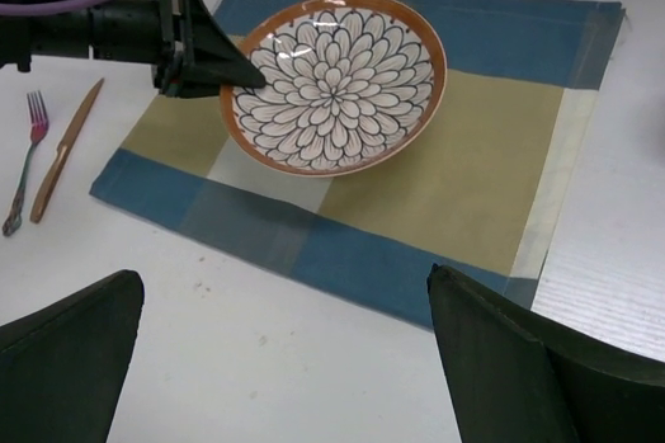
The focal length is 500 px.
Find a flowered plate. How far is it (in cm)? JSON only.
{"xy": [352, 64], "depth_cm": 47.1}
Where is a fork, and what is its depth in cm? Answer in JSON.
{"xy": [38, 116], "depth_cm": 66.6}
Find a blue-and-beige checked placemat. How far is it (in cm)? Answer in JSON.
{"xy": [470, 198], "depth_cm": 43.8}
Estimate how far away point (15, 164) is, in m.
0.642
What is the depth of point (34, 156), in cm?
63.8
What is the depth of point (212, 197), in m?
0.520
